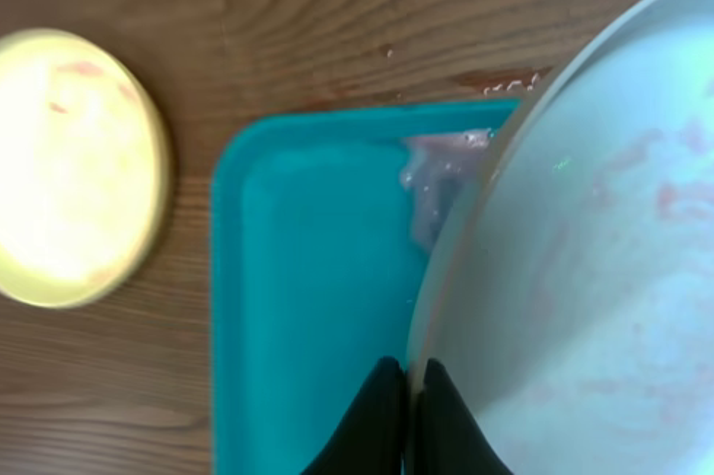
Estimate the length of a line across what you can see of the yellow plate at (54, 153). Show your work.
Physical span ≈ 19.1 cm
Opposite edges: (55, 31), (55, 306)
Span in the image = 306 - 31 = 275 px
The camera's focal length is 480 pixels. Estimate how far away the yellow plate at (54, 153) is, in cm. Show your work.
Depth = focal length × physical span / span in the image = 480 × 19.1 / 275 = 33.3 cm
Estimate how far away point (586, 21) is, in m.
0.263
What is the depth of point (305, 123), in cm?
28.7
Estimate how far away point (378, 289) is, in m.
0.287
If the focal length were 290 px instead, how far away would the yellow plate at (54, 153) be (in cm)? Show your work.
Depth = focal length × physical span / span in the image = 290 × 19.1 / 275 = 20.1 cm
